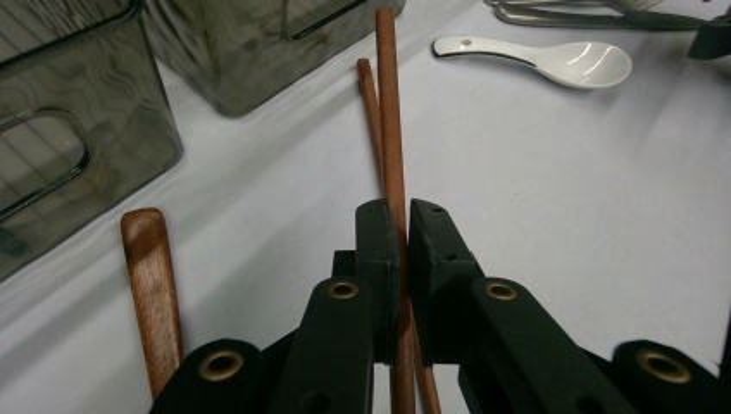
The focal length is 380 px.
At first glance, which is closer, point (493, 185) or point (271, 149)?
point (271, 149)

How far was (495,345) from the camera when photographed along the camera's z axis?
0.197 ft

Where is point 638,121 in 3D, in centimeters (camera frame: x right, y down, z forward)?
(19.2, -6.0, 26.0)

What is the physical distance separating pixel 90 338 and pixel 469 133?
20.4cm

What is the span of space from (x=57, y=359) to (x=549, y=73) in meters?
0.294

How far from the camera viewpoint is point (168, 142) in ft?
0.514

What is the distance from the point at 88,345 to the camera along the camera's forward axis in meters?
0.134

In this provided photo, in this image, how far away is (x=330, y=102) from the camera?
206mm

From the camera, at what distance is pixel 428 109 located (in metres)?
0.221

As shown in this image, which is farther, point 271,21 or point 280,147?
point 280,147

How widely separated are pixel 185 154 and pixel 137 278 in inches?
2.43

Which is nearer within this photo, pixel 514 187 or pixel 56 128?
pixel 56 128

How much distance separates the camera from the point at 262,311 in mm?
152

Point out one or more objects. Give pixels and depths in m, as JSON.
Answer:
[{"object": "reddish-brown chopstick", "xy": [390, 104], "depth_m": 0.126}, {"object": "wooden spoon", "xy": [150, 285], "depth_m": 0.142}]

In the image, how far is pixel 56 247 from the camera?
14.5cm

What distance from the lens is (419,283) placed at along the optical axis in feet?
0.276

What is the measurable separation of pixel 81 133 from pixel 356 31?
0.155 m

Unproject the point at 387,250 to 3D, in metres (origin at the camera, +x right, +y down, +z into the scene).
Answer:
(0.005, 0.009, 0.079)
